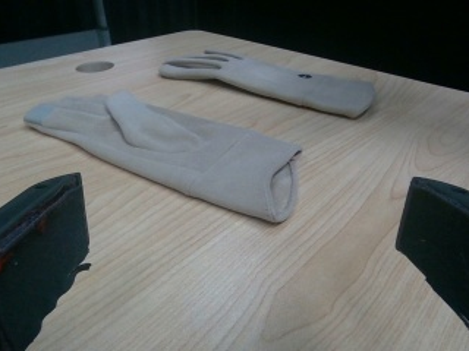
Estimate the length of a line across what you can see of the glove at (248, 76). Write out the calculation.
Physical span: about 23.6 cm
Endpoints: (169, 60), (370, 102)
Span in the image = sqrt((370 - 169)^2 + (102 - 60)^2) = 205 px
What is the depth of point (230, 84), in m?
0.354
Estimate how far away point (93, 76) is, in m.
0.396
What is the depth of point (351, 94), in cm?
31.9
